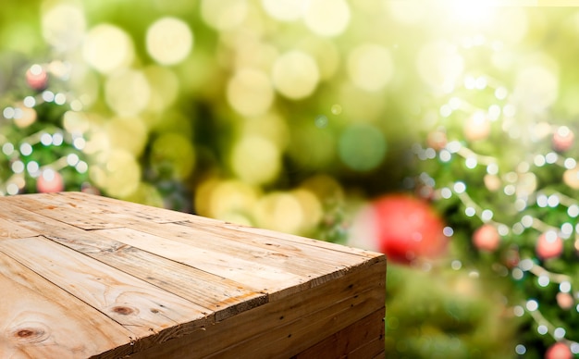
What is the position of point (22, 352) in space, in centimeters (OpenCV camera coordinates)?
(-32, 21, 63)

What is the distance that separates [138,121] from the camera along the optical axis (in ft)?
8.80

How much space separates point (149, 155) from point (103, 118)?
0.32 meters

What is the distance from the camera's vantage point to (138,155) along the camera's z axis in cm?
268

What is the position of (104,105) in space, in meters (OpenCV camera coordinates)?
(-0.96, -0.39, 2.71)

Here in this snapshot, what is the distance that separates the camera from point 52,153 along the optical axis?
8.48 ft

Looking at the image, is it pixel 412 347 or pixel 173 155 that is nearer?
pixel 412 347

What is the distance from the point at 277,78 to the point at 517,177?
3.69ft

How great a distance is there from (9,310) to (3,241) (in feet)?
1.52

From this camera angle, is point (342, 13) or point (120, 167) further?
point (120, 167)

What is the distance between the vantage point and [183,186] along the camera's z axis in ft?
8.56

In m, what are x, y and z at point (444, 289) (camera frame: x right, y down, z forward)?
(0.60, 0.42, 2.01)

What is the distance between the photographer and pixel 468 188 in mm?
1944

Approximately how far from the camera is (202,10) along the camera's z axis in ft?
8.30

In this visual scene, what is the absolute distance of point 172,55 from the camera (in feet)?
8.55

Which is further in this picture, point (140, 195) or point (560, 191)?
point (140, 195)

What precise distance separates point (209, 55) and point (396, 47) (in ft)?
3.05

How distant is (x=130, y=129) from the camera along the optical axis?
8.82 ft

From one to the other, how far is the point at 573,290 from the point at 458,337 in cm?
45

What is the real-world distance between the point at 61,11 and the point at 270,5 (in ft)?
3.65

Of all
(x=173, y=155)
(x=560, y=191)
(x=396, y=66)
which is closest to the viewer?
(x=560, y=191)

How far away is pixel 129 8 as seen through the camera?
2.66 metres

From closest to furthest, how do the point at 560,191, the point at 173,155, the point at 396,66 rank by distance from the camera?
the point at 560,191, the point at 396,66, the point at 173,155
